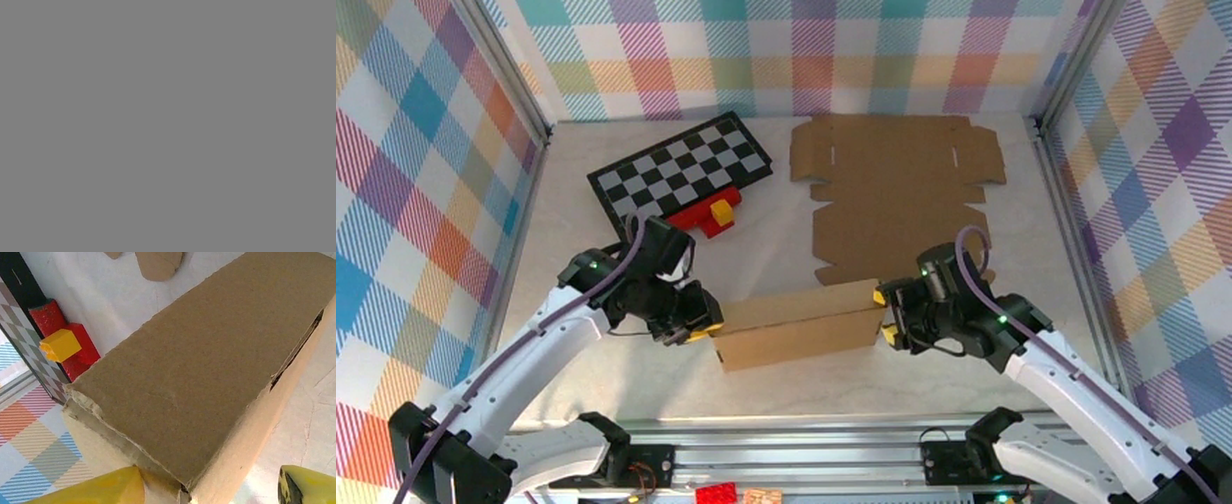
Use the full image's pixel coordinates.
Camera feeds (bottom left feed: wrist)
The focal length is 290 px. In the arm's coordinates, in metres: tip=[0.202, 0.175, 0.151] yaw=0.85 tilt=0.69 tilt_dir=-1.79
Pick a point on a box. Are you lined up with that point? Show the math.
Box: at (210, 362)
Where the gripper would land if it went straight down: (211, 479)
Error right in the picture ~ -0.022 m
Error up in the picture ~ 0.017 m
Picture right, in the arm's axes = (cos(yaw), sin(yaw)) = (cos(0.85), sin(0.85)) = (0.660, 0.751)
Picture up, in the arm's axes = (-sin(yaw), cos(yaw)) = (-0.751, 0.660)
Move = error right * picture right + error up * picture up = -0.022 * (0.660, 0.751) + 0.017 * (-0.751, 0.660) = (-0.027, -0.005) m
New position = tip + move = (0.202, 0.175) + (-0.027, -0.005) = (0.175, 0.170) m
Distance to move = sqrt((-0.027)**2 + (-0.005)**2) = 0.027 m
Lined up (within 0.02 m)? 0.027 >= 0.02, so no
